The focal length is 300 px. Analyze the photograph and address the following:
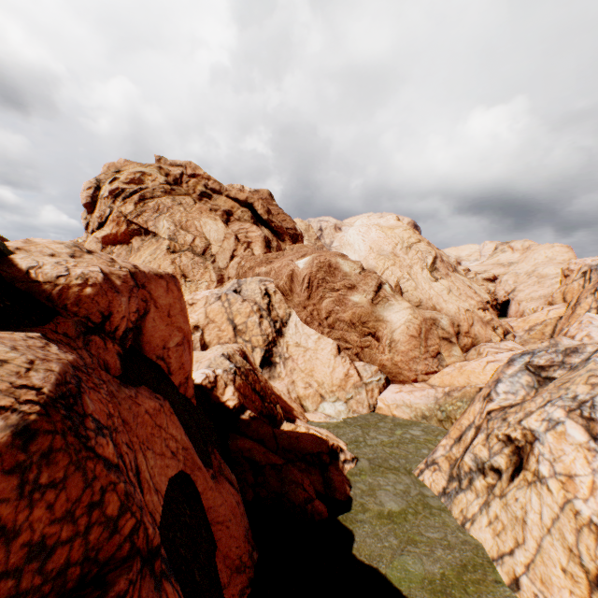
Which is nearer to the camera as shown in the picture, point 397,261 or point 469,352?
point 469,352

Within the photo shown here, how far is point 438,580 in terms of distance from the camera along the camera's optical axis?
8914 millimetres

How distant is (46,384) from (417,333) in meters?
27.5

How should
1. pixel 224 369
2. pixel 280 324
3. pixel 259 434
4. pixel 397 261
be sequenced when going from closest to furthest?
pixel 259 434, pixel 224 369, pixel 280 324, pixel 397 261

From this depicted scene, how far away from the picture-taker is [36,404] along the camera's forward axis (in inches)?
101

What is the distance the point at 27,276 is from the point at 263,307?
22.7m

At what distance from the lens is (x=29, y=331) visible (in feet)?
15.2

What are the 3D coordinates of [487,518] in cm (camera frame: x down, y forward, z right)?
(774, 1056, 665)

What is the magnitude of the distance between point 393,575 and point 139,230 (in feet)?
129

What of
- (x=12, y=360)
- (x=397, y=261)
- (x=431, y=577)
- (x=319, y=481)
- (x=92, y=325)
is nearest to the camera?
(x=12, y=360)

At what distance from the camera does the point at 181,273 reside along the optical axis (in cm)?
3466

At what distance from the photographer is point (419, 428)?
21219 mm

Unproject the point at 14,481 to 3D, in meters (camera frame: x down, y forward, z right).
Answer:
(1.35, 2.21, -2.11)

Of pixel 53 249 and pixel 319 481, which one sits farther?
pixel 319 481

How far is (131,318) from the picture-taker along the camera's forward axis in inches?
296

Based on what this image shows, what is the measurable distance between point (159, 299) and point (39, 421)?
722 centimetres

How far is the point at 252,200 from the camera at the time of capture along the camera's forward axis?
4678 centimetres

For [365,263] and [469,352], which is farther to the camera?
[365,263]

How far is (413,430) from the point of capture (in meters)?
20.9

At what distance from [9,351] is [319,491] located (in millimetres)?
13107

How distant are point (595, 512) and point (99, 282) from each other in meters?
13.4

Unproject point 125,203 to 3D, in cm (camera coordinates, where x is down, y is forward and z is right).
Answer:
(-1164, 3634, -2107)

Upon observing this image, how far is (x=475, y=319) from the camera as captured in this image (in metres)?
31.2
